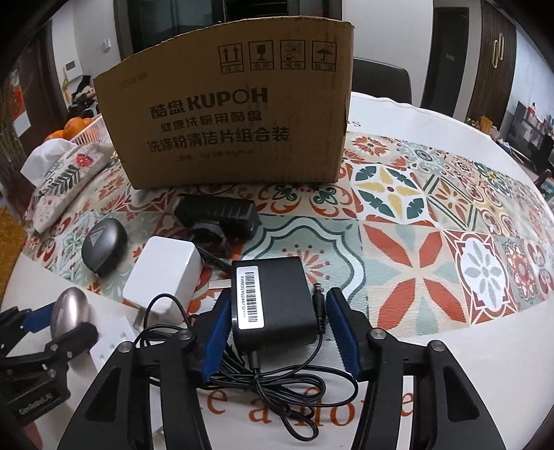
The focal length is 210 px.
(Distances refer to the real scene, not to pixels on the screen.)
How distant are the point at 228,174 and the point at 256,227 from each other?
0.221 ft

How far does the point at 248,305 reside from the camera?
101 mm

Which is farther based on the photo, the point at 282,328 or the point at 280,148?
the point at 280,148

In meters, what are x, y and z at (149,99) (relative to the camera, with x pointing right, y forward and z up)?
(-0.106, 0.122, 0.113)

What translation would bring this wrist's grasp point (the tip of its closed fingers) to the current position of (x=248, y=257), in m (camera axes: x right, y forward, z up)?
(-0.024, 0.025, 0.023)

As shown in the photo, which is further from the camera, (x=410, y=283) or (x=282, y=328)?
(x=410, y=283)

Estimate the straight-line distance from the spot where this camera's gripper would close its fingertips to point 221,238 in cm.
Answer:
5.7

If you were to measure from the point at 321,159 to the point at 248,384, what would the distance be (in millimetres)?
171

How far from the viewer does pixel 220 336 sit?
0.086 m

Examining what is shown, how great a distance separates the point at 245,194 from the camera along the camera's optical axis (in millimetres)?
197

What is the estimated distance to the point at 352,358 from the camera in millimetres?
69

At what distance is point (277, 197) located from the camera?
191 millimetres

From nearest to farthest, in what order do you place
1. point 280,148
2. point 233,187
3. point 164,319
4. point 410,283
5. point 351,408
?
1. point 351,408
2. point 164,319
3. point 410,283
4. point 280,148
5. point 233,187

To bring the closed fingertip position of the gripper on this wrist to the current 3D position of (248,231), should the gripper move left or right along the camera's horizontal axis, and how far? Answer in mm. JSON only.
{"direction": "left", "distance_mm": 24}

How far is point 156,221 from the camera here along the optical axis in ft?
0.597

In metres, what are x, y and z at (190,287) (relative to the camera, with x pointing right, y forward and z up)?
(-0.060, 0.130, -0.033)

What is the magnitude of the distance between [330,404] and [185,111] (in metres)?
0.220

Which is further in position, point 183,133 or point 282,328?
point 183,133

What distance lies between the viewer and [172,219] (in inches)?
7.15

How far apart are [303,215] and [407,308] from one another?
11.1cm

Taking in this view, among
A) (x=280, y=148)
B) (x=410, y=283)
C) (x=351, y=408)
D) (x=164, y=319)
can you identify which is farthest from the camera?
(x=280, y=148)

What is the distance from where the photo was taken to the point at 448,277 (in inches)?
5.23

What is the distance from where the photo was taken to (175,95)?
0.123 metres

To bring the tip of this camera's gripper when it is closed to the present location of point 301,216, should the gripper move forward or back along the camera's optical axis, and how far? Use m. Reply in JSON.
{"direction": "forward", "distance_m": 0.047}

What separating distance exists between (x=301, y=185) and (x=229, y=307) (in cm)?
13.9

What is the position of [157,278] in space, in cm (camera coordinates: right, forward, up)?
(-7.8, 11.9, -2.6)

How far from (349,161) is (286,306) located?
194 millimetres
